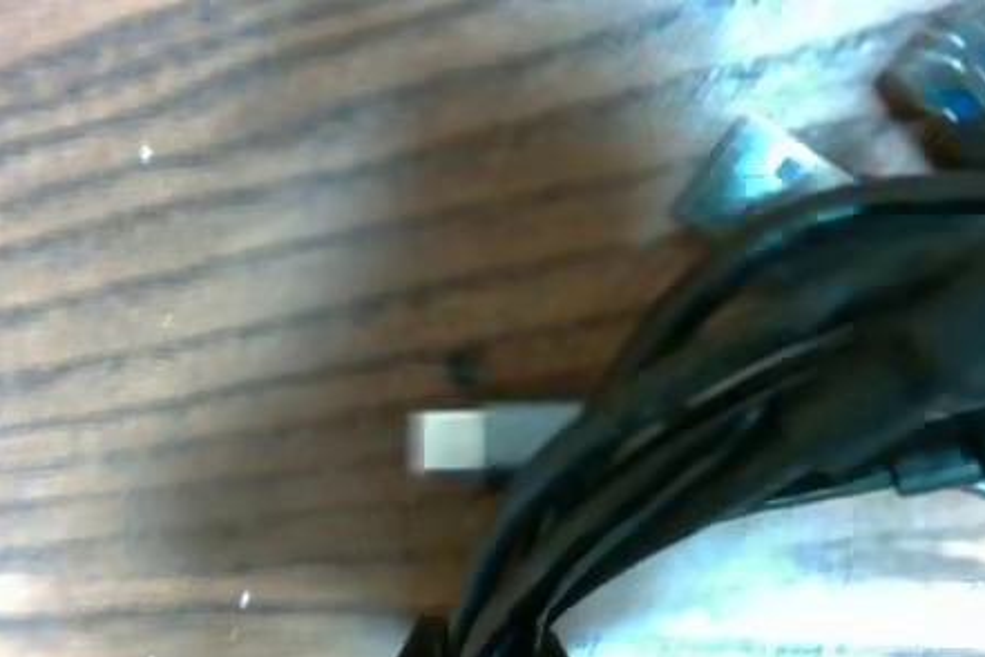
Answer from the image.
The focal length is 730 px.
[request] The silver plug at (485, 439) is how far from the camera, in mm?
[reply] Approx. 90 mm
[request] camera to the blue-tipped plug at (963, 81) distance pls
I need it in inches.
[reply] Approx. 2.9 in
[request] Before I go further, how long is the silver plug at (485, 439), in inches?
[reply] Approx. 0.7 in
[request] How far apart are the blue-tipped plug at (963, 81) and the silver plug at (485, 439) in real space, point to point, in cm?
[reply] Approx. 6.4 cm
